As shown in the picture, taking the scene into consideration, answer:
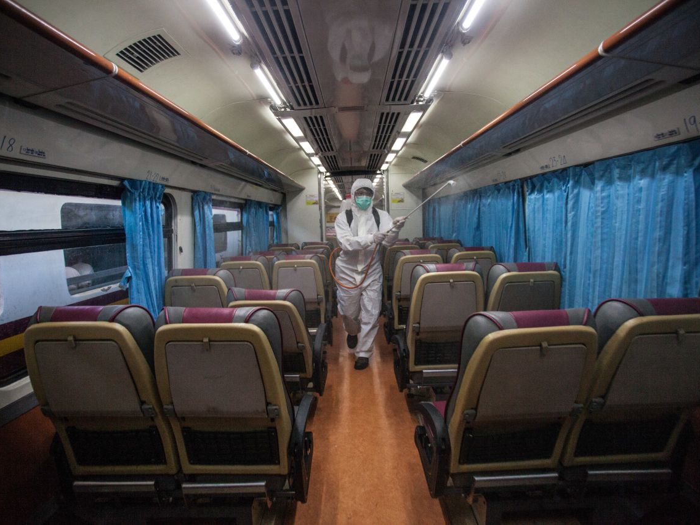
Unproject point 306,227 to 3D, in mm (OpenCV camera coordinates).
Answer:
(-1548, -1255, 10140)

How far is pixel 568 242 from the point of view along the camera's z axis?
3.53 meters

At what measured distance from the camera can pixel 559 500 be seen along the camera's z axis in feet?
5.25

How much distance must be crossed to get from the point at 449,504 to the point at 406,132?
17.0 feet

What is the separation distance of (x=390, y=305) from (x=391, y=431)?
63.9 inches

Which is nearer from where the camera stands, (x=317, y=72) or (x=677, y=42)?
(x=677, y=42)

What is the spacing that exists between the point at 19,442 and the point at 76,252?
2891 mm

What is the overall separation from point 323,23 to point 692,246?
329 cm

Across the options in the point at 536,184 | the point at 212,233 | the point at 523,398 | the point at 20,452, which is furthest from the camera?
the point at 212,233

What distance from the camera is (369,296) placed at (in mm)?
3978

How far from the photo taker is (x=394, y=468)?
2.23m

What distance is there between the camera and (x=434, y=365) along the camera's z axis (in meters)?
2.76

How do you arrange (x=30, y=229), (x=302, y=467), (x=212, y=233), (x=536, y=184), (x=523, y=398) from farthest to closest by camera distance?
(x=212, y=233) → (x=536, y=184) → (x=30, y=229) → (x=302, y=467) → (x=523, y=398)

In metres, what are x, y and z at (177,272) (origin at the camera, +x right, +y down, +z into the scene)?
(-2.27, 0.14, 3.72)

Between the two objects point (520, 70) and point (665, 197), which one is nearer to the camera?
point (665, 197)

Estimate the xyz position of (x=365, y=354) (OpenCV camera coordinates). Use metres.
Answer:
(0.22, 1.28, 3.87)

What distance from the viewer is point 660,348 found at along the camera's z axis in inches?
49.3

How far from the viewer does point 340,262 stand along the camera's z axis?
4.34 metres

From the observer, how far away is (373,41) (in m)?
2.17

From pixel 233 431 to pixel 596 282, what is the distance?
12.2ft

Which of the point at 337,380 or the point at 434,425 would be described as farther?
the point at 337,380

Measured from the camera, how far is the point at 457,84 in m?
4.00

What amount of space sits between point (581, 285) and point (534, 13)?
113 inches
